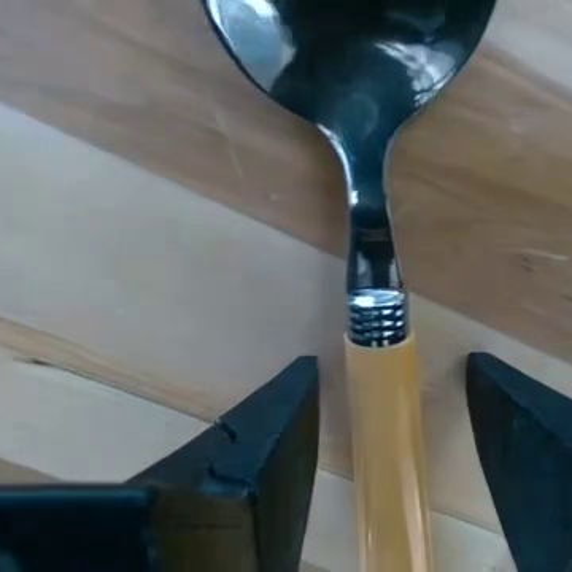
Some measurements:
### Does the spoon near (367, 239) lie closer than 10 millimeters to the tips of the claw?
no

